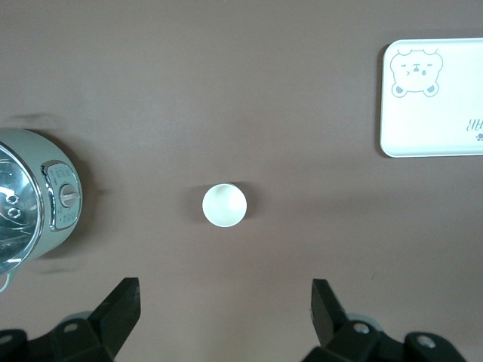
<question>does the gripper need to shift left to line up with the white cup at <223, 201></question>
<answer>yes</answer>
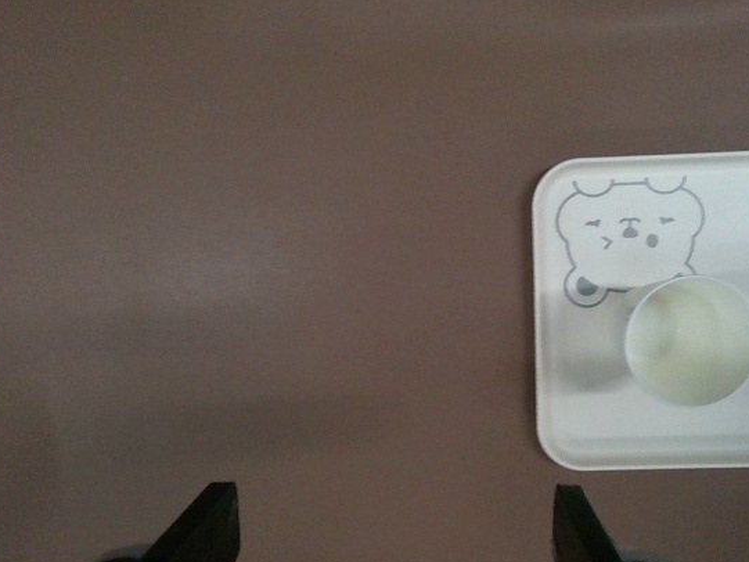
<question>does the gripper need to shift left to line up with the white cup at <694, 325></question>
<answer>no</answer>
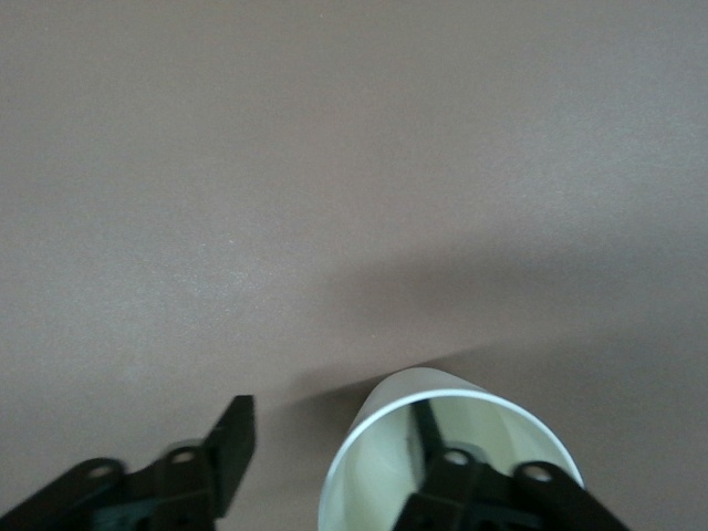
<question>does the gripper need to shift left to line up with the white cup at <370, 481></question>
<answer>no</answer>
